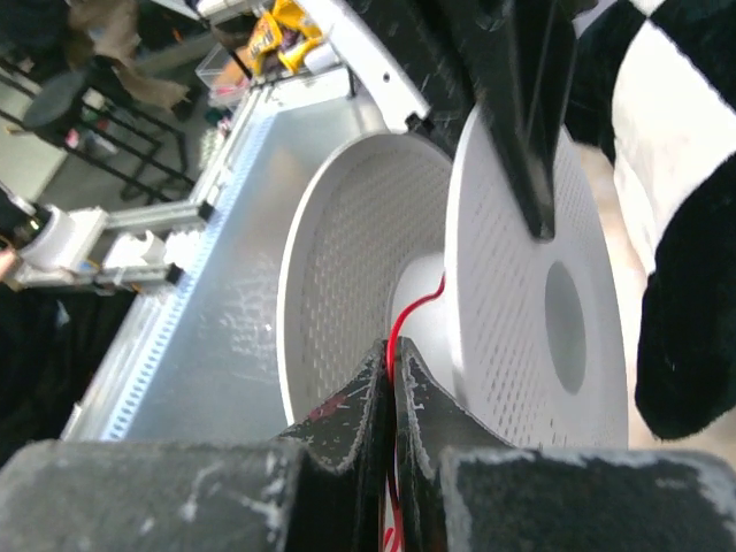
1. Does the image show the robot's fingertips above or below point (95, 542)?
Above.
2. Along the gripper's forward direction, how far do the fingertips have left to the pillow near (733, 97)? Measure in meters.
0.202 m.
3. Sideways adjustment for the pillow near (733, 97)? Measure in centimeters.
Right by 20.7 cm.
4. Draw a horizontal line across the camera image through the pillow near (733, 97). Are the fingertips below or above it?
Below.
